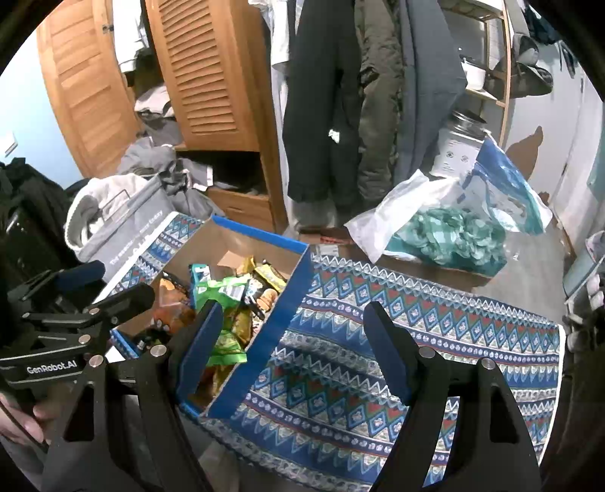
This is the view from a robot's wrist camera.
What's the camera's distance to the green bag at x=226, y=295? Answer in a sentence.
Answer:
The green bag at x=226, y=295 appears at a camera distance of 31.2 centimeters.
what depth is the blue patterned cloth at x=340, y=344 at
Answer in a sentence.
Answer:
Judging by eye, the blue patterned cloth at x=340, y=344 is 35.5 centimeters from the camera.
How far off is point x=371, y=190 from whoever took this picture? Answer in a sentence.
Answer:
Point x=371, y=190 has a depth from the camera of 55.3 centimeters.
Would you say point x=179, y=353 lies more than 3 centimeters from where the camera is?
Answer:
Yep.
How far into the scene is point x=93, y=225, counting from the camera? Answer in a sentence.
Answer:
Judging by eye, point x=93, y=225 is 51.2 centimeters from the camera.
How far from the camera would you say point x=253, y=181 is? Answer in a sentence.
Answer:
Point x=253, y=181 has a depth from the camera of 119.5 centimeters.
